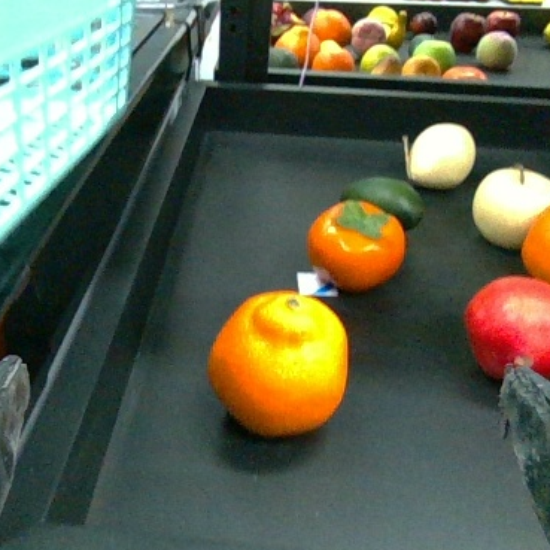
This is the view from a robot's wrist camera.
Prompt: Given the gripper's current pointing direction, how far ahead of the fingertips is the orange fruit at <280, 361>? Give it in m.
Response: 0.224 meters

Prompt: How far to the side of the end effector does the orange fruit at <280, 361> lie? Give it in m.
Response: Right: 0.037 meters

